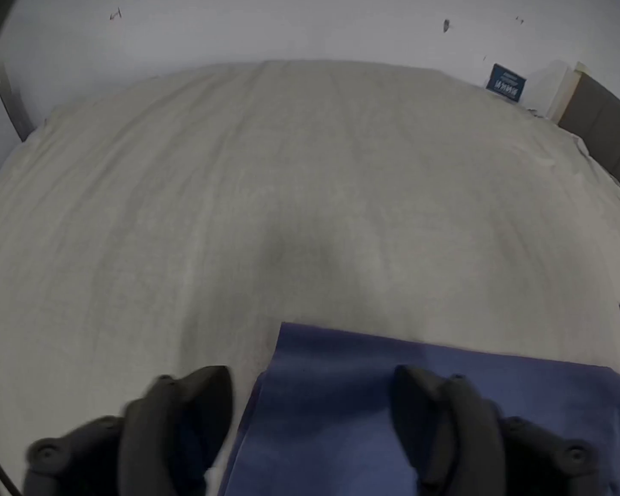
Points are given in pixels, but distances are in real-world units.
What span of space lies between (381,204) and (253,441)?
18.1 cm

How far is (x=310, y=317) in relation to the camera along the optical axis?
5.17 inches

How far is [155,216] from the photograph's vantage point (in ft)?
0.555

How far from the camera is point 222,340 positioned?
121mm

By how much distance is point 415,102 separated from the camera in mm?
337

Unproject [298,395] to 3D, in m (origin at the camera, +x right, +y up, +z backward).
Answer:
(-0.006, -0.075, -0.109)

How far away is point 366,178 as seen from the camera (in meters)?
0.202

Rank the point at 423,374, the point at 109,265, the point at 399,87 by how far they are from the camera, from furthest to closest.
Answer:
the point at 399,87, the point at 109,265, the point at 423,374

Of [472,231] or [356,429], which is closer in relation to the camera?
[356,429]

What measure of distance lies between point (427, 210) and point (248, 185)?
14.8 cm

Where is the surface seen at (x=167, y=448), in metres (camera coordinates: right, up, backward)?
(-0.040, -0.054, -0.043)

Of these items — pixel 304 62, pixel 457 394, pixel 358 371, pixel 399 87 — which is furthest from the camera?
pixel 304 62

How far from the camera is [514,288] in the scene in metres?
0.147

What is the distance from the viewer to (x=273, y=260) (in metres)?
0.151

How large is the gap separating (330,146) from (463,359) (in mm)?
213

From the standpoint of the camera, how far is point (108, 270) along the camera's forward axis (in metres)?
0.140

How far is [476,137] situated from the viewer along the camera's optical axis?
0.941 ft

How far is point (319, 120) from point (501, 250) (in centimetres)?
23.7

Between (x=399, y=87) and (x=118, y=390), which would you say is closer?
(x=118, y=390)

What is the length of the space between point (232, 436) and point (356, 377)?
0.072 metres

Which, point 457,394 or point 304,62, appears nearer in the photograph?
point 457,394

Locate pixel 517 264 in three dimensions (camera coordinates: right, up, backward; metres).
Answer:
(0.180, -0.012, -0.160)

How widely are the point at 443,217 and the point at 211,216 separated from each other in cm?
18.4
